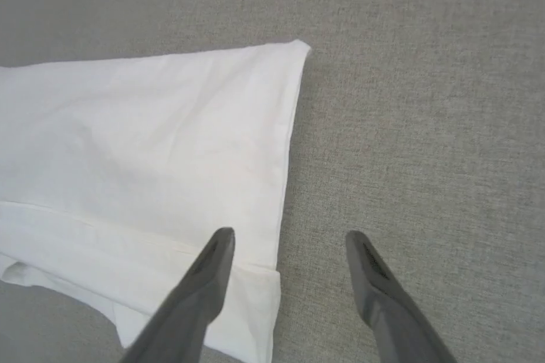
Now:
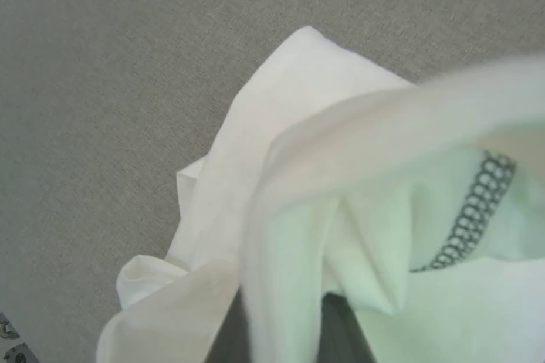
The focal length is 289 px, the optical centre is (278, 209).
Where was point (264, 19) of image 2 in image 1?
[104, 53]
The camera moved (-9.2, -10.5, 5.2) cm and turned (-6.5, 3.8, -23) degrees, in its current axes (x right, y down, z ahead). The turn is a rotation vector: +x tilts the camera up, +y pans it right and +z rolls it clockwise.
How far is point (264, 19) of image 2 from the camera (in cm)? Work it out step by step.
Match in image 1: (104, 53)
Lens distortion: small
Corrected for the turn = (104, 53) rotated by (6.5, -3.8, 23) degrees = (153, -68)
Shift in x = 153 - 264 = -111 px
Pixels from centre = 153 - 278 = -125 px
Depth = (focal length * move right - pixels from centre * move ahead) / shift = (289 * (-9.2) - (-125) * 5.2) / (-111) = (-2658.8 - (-650)) / (-111) = -2008.8 / (-111) = 18.1 cm
